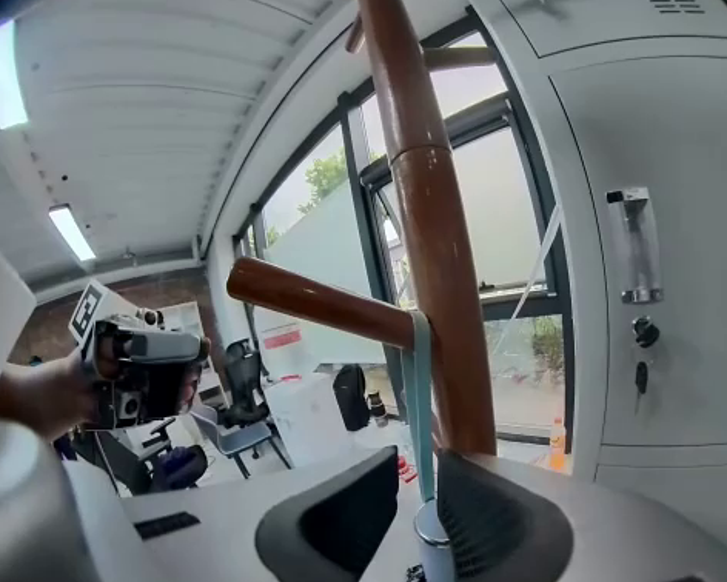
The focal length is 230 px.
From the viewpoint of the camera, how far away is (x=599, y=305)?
0.510 ft

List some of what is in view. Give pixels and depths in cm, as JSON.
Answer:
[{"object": "coat stand", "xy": [421, 214], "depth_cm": 10.7}]

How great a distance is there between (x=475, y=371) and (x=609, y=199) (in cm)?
22.4

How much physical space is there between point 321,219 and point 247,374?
169.1 centimetres

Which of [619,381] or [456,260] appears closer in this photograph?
[456,260]

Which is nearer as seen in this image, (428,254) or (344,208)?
(428,254)

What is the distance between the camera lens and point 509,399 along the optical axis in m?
0.99

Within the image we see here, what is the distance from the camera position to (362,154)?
1.48 meters

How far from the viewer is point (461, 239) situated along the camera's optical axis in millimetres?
103

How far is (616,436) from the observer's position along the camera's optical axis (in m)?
0.13

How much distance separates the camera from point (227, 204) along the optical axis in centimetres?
272.9

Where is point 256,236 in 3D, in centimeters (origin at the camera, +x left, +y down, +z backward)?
(127.6, -66.5, -278.1)

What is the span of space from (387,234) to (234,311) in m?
2.90

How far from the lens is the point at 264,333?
1296mm

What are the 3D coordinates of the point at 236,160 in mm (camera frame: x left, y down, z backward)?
(1254, -1274, -2129)

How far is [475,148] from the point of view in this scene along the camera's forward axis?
101.5 cm

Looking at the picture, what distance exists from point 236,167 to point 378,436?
9.039 feet

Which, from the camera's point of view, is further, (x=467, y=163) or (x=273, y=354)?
(x=273, y=354)
